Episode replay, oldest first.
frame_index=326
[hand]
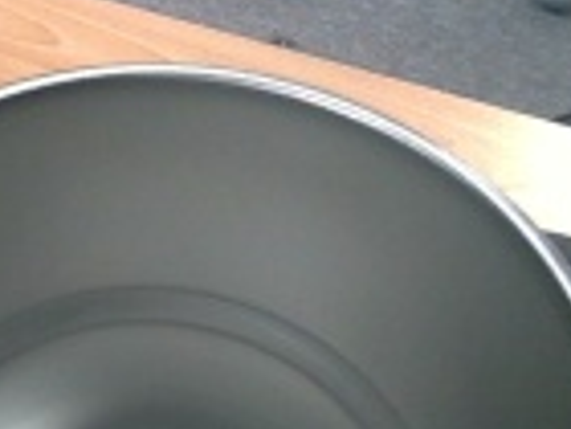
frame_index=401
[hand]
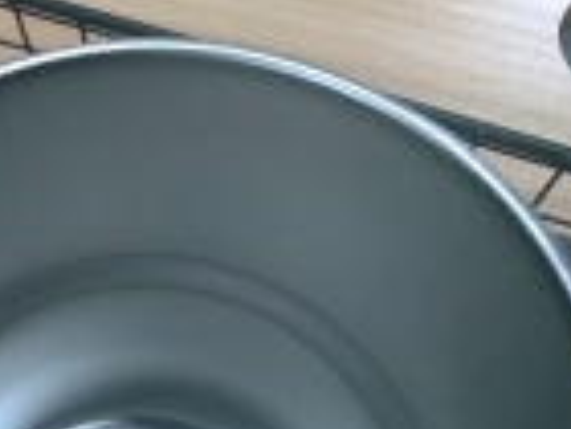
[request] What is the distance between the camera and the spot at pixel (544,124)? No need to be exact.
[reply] 25 cm
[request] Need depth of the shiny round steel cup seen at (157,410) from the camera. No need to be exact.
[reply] 12 cm
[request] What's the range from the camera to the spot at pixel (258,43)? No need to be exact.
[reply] 25 cm
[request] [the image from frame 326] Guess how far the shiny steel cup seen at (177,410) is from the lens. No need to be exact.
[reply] 11 cm
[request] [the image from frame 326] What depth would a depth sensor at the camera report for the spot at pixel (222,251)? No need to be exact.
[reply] 10 cm
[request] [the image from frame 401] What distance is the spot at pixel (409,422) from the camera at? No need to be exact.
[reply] 10 cm
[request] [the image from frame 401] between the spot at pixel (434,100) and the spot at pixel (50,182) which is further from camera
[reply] the spot at pixel (434,100)
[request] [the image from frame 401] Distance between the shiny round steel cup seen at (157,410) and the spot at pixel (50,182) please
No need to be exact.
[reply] 4 cm
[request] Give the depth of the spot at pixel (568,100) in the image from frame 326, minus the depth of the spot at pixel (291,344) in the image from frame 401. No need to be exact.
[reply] 137 cm
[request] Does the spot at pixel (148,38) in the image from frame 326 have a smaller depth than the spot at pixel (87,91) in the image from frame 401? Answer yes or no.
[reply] no
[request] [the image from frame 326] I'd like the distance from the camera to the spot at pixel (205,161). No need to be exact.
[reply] 9 cm
